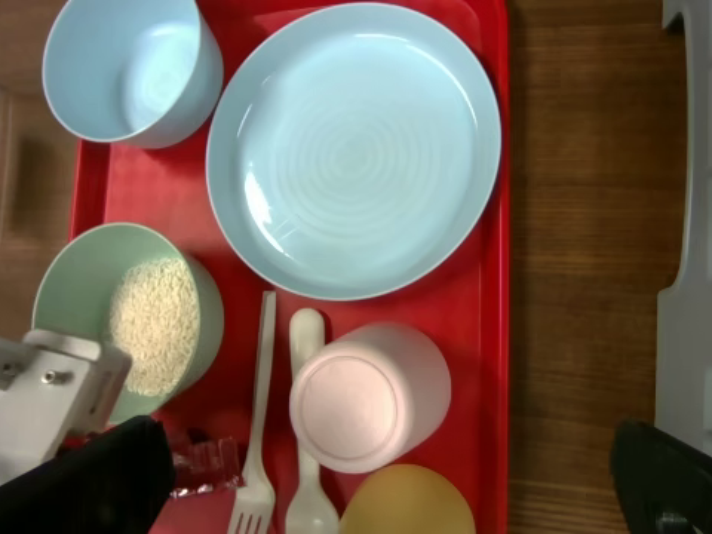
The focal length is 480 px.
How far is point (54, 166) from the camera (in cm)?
36.7
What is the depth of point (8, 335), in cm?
36.0
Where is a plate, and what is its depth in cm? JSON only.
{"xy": [353, 150], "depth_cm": 30.9}
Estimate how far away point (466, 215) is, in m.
0.279
